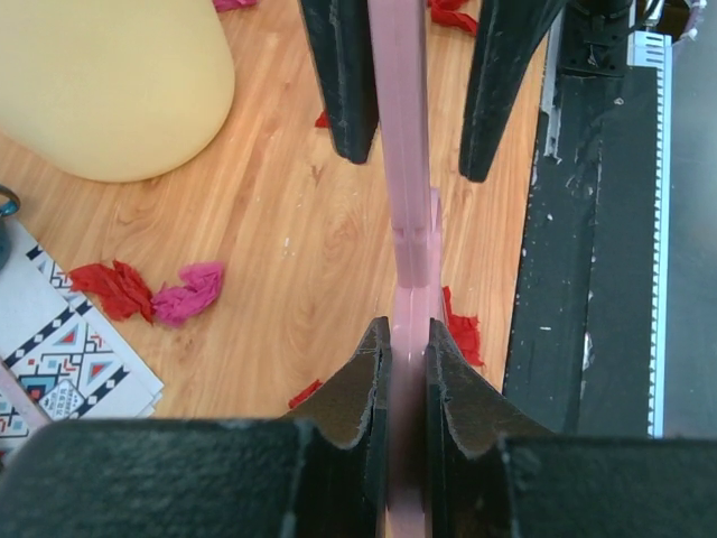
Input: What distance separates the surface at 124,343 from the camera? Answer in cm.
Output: 43.7 centimetres
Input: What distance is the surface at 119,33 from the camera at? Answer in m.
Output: 0.341 metres
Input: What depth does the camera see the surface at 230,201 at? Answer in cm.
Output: 47.5 centimetres
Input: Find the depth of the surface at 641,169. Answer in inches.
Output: 17.0 inches
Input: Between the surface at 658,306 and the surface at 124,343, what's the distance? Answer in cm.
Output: 45.9 centimetres
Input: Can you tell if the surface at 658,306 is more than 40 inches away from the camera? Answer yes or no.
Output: No
